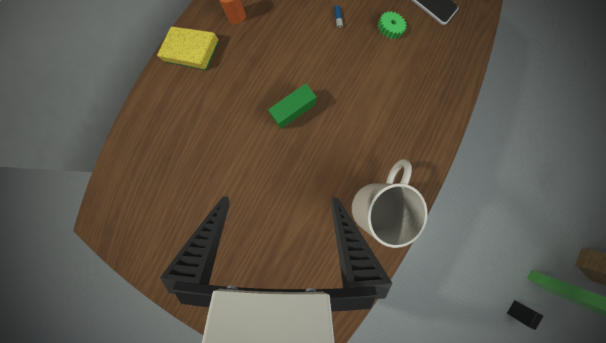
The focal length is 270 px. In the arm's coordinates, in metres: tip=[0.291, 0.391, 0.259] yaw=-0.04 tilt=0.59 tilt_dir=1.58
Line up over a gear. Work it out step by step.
Gear: at (391, 25)
Spot straight below the gripper: (292, 190)
Offset right in the picture ≈ 0.165 m
Offset up in the picture ≈ 0.278 m
Picture right, in the arm's axes = (cos(yaw), sin(yaw)) = (cos(-0.04), sin(-0.04)) = (0.999, -0.040)
Picture up, in the arm's axes = (-sin(yaw), cos(yaw)) = (0.040, 0.999)
Move = offset right * picture right + offset up * picture up = 0.165 * (0.999, -0.040) + 0.278 * (0.040, 0.999) = (0.176, 0.271) m
Goal = tip + move = (0.291, 0.391) + (0.176, 0.271) = (0.467, 0.662) m
Distance to move = sqrt(0.176^2 + 0.271^2) = 0.323 m
Lined up before moving (within 0.02 m)? 0.323 >= 0.02, so no
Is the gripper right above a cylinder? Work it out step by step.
Cylinder: at (234, 11)
Spot straight below the gripper: (292, 190)
Offset right in the picture ≈ -0.100 m
Offset up in the picture ≈ 0.288 m
Picture right, in the arm's axes = (cos(yaw), sin(yaw)) = (cos(-0.04), sin(-0.04)) = (0.999, -0.040)
Picture up, in the arm's axes = (-sin(yaw), cos(yaw)) = (0.040, 0.999)
Move = offset right * picture right + offset up * picture up = -0.100 * (0.999, -0.040) + 0.288 * (0.040, 0.999) = (-0.088, 0.292) m
Goal = tip + move = (0.291, 0.391) + (-0.088, 0.292) = (0.203, 0.683) m
Distance to move = sqrt((-0.088)^2 + 0.292^2) = 0.305 m
Lined up (within 0.02 m)? 0.305 >= 0.02, so no
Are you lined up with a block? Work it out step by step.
Block: at (293, 106)
Spot straight below the gripper: (292, 190)
Offset right in the picture ≈ 0.001 m
Offset up in the picture ≈ 0.118 m
Picture right, in the arm's axes = (cos(yaw), sin(yaw)) = (cos(-0.04), sin(-0.04)) = (0.999, -0.040)
Picture up, in the arm's axes = (-sin(yaw), cos(yaw)) = (0.040, 0.999)
Move = offset right * picture right + offset up * picture up = 0.001 * (0.999, -0.040) + 0.118 * (0.040, 0.999) = (0.006, 0.118) m
Goal = tip + move = (0.291, 0.391) + (0.006, 0.118) = (0.297, 0.509) m
Distance to move = sqrt(0.006^2 + 0.118^2) = 0.118 m
Lined up (within 0.02 m)? 0.118 >= 0.02, so no
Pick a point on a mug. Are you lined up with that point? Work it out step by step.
Mug: at (391, 209)
Spot straight below the gripper: (292, 190)
Offset right in the picture ≈ 0.153 m
Offset up in the picture ≈ -0.030 m
Picture right, in the arm's axes = (cos(yaw), sin(yaw)) = (cos(-0.04), sin(-0.04)) = (0.999, -0.040)
Picture up, in the arm's axes = (-sin(yaw), cos(yaw)) = (0.040, 0.999)
Move = offset right * picture right + offset up * picture up = 0.153 * (0.999, -0.040) + (-0.030) * (0.040, 0.999) = (0.152, -0.036) m
Goal = tip + move = (0.291, 0.391) + (0.152, -0.036) = (0.443, 0.355) m
Distance to move = sqrt(0.152^2 + (-0.036)^2) = 0.156 m
Lined up (within 0.02 m)? 0.156 >= 0.02, so no
